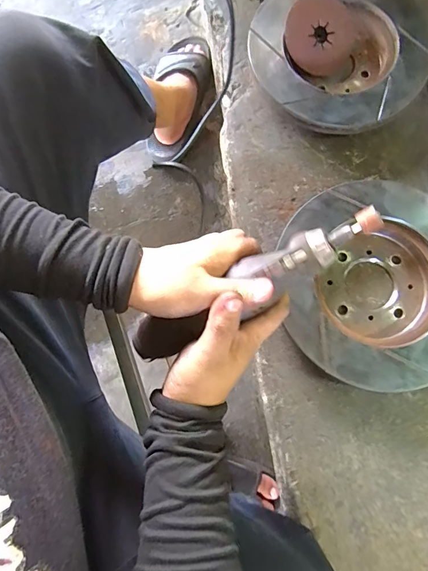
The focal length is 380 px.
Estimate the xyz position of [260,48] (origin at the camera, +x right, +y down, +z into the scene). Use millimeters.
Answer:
(67, -339, 521)

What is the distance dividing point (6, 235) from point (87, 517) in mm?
234

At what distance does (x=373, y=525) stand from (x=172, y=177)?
0.66m

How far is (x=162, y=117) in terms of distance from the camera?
0.68 metres

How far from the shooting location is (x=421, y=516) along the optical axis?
0.46 m

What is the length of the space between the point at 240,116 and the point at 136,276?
0.38 meters

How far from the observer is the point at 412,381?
43.9 cm

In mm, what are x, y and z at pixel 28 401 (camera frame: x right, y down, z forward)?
(-110, 67, 234)

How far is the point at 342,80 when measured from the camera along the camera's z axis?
1.813ft

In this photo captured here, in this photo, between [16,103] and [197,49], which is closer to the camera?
[16,103]

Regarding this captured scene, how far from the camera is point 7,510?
0.18 meters

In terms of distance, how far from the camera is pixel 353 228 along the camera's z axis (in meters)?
0.26

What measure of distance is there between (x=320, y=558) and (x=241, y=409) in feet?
1.13

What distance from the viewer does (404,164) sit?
1.765 ft

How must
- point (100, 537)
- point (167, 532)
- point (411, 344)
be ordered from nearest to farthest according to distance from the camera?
point (167, 532) < point (100, 537) < point (411, 344)

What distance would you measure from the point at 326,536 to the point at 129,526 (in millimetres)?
258

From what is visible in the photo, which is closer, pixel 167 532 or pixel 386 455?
pixel 167 532

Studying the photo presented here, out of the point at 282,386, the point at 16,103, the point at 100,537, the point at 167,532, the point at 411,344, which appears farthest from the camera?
the point at 282,386

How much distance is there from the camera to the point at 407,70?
49.8 cm

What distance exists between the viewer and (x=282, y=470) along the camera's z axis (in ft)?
1.59

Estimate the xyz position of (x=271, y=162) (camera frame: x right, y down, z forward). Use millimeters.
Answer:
(82, -177, 531)

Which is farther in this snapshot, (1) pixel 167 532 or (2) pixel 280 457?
(2) pixel 280 457

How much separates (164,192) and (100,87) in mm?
364
